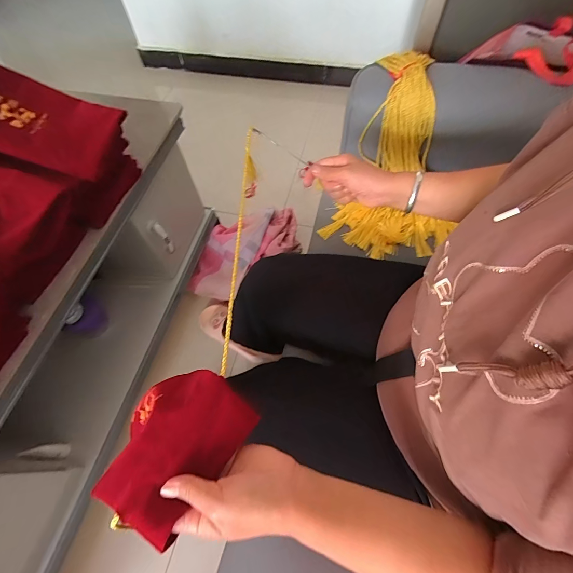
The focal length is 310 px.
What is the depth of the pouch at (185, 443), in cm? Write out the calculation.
Edge pixels: (225, 379), (122, 524)
True size ≈ 19.0 cm
Size in the image = √((225 − 122)² + (524 − 379)²) = 178 px
Distance from the camera = focal length × true size ÷ size in the image = 310 × 19.0 ÷ 178 = 33.1 cm
